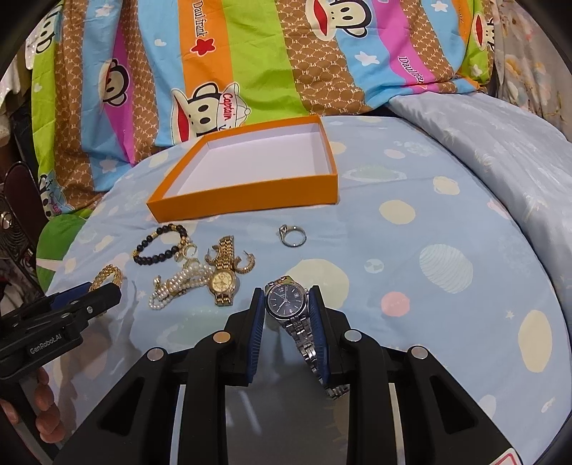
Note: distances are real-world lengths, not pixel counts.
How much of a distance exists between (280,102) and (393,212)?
1.371 ft

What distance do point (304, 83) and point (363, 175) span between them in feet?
1.240

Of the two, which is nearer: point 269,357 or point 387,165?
point 269,357

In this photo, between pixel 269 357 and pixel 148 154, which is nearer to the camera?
pixel 269 357

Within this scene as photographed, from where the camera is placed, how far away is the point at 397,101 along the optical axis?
363 mm

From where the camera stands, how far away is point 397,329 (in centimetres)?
11.8

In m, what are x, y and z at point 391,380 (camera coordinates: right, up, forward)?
(0.037, -0.049, 0.061)

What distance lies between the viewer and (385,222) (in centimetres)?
18.1

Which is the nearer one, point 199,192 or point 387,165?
point 199,192

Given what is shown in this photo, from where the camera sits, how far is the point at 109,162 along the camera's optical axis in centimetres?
50.0

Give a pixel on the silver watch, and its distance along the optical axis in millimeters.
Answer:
(286, 302), 120 millimeters

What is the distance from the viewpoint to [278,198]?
0.208 metres

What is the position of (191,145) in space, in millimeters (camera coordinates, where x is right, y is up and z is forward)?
(-205, 203, 413)

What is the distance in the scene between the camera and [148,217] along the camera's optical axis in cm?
25.8

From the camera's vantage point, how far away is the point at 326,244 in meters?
0.177

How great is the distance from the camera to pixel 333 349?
0.071 meters

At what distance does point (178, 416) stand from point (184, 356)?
2.43 inches

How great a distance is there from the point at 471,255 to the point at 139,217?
38.7cm
